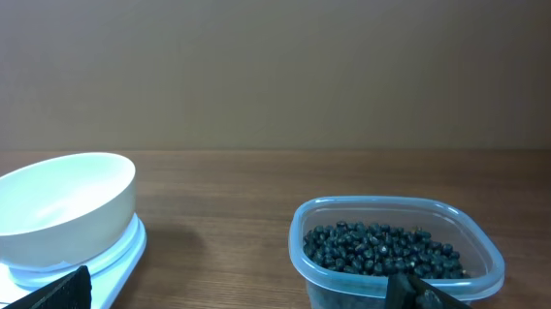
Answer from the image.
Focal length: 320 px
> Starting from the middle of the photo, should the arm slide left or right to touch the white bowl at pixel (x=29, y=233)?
Left.
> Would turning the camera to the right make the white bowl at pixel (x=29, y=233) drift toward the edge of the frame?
Yes.
